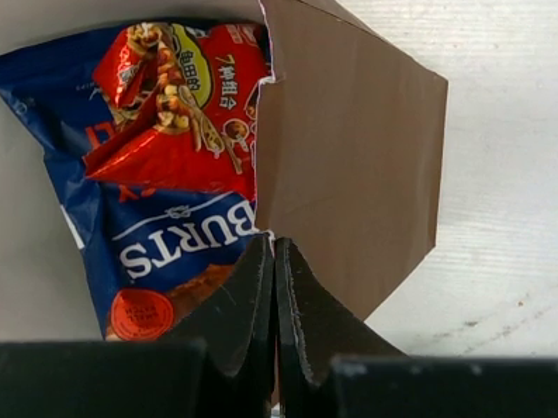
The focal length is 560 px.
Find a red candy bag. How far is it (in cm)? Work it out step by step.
Location: (179, 86)
Endpoints: (168, 188), (186, 27)
Size in the image = sqrt((186 - 168)^2 + (188 - 27)^2) = 162 px
Real size ≈ 7.5 cm
Depth = focal length * real size / size in the image = 560 * 7.5 / 162 = 25.9 cm
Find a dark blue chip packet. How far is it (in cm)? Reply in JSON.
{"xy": [173, 242], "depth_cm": 26.0}
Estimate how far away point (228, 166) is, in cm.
25.9
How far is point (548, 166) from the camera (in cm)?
38.7
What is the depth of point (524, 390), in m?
0.03
